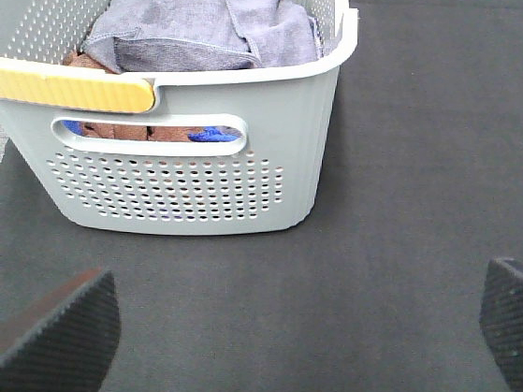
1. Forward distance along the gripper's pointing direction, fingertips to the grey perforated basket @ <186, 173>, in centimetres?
21
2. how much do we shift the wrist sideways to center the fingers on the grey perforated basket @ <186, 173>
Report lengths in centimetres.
left 8
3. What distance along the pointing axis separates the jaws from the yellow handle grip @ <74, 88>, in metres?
0.16
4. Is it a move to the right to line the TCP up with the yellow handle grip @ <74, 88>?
nope
